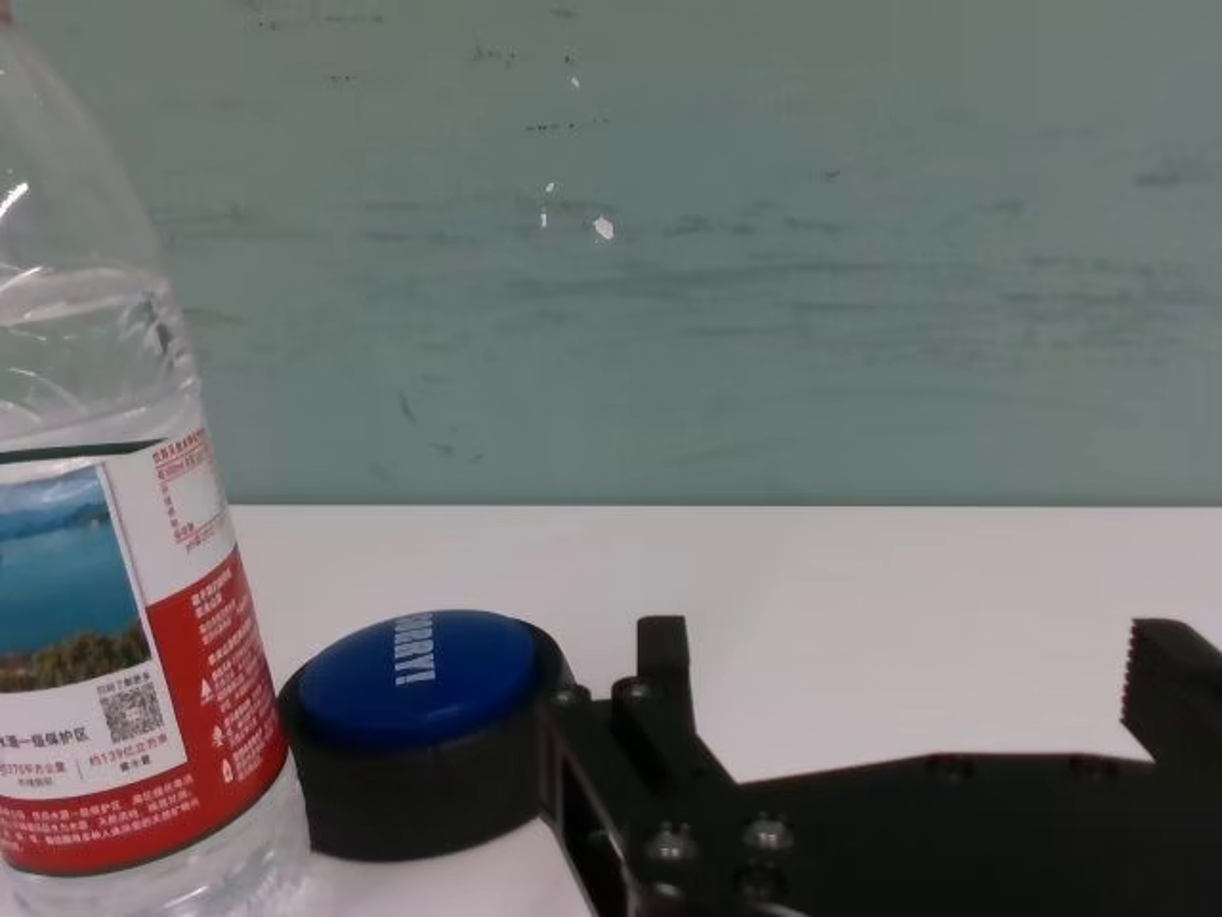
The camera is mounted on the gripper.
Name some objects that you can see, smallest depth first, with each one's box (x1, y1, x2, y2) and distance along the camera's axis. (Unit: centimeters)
- clear plastic water bottle: [0, 0, 307, 917], 23.4 cm
- blue and black button: [279, 609, 571, 862], 28.3 cm

